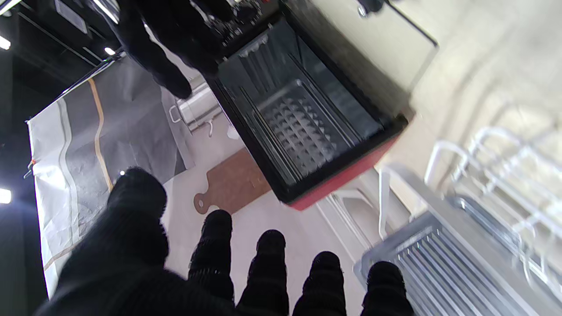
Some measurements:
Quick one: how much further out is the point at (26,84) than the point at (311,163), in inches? Depth-wise, the point at (26,84) exceeds the point at (311,163) by 90.5 in.
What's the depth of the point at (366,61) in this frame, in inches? The point at (366,61) sits 13.3 in from the camera.
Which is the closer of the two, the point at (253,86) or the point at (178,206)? The nearer to the camera, of the point at (253,86) and the point at (178,206), is the point at (253,86).
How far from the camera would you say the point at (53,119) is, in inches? Measured from the camera, the point at (53,119) is 41.6 in away.
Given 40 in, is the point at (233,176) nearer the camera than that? yes
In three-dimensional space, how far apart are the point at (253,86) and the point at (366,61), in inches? The direct distance between the point at (253,86) and the point at (366,61) works out to 8.7 in.
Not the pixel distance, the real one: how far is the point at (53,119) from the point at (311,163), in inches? From the point at (53,119) to the point at (311,163) it is 47.8 in.
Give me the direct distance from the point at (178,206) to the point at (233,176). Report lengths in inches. The distance from the point at (178,206) to the point at (233,176) is 7.9 in.
